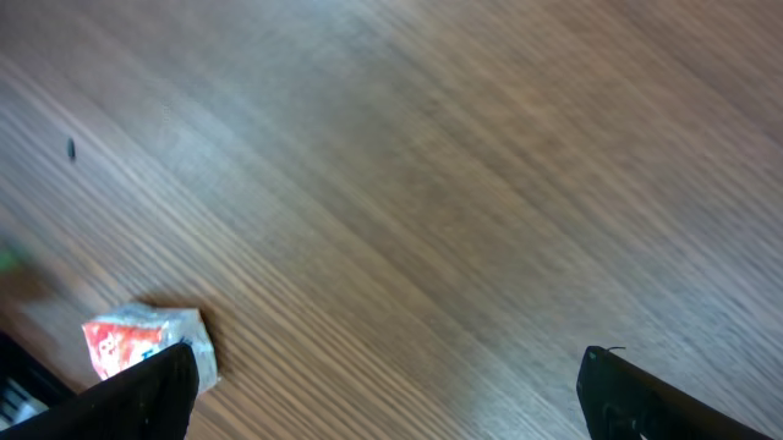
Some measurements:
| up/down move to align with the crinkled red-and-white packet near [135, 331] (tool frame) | 73 mm down |
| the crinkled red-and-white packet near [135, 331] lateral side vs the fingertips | Left |
